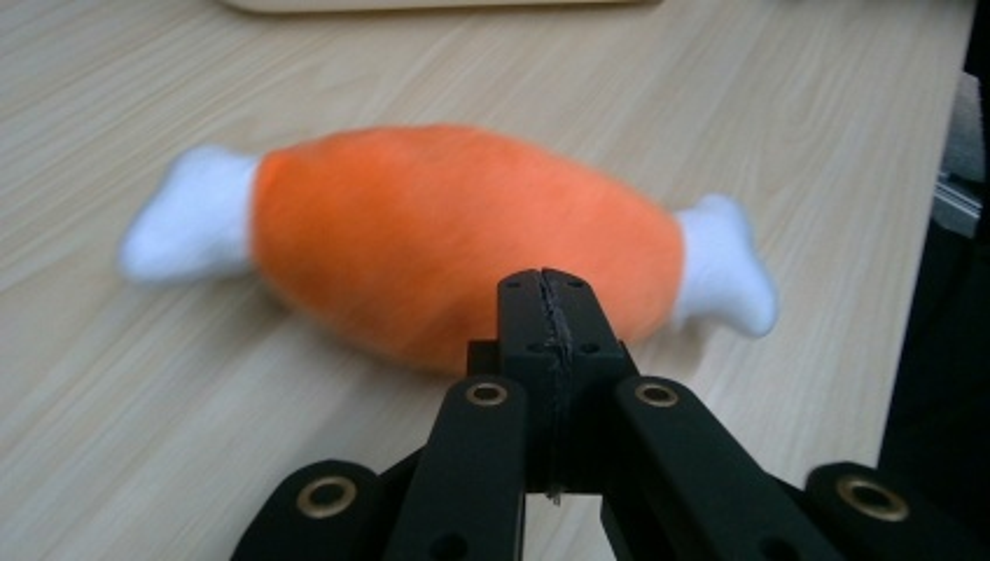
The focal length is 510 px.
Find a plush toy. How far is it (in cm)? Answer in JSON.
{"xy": [468, 239], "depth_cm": 13.0}
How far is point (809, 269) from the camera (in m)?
0.204
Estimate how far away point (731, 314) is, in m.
0.155
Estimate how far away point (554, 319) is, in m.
0.091
